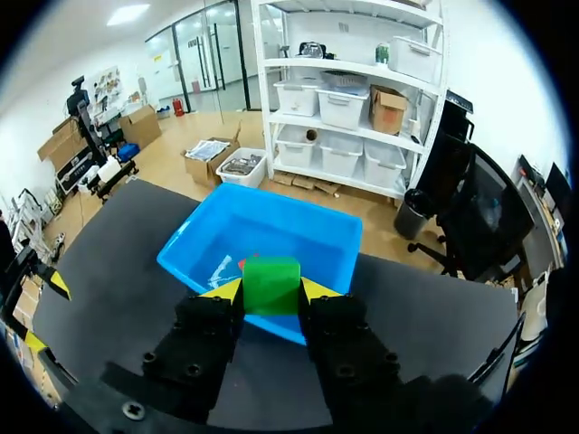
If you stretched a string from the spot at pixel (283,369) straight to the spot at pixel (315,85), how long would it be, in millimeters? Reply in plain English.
Straight-line distance, the spot at pixel (283,369) to the spot at pixel (315,85): 1311 mm.
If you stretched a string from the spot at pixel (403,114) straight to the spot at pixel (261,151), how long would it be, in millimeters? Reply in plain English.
Straight-line distance, the spot at pixel (403,114) to the spot at pixel (261,151): 1133 mm.
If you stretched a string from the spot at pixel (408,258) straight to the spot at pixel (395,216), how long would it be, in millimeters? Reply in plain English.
Straight-line distance, the spot at pixel (408,258) to the spot at pixel (395,216): 356 mm.
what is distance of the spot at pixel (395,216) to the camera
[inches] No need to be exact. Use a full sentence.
The camera sees the spot at pixel (395,216) at a depth of 49 in.
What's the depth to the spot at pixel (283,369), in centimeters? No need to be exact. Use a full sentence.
The spot at pixel (283,369) sits 17 cm from the camera.
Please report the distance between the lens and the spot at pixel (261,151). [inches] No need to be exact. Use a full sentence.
The distance from the camera to the spot at pixel (261,151) is 62 in.
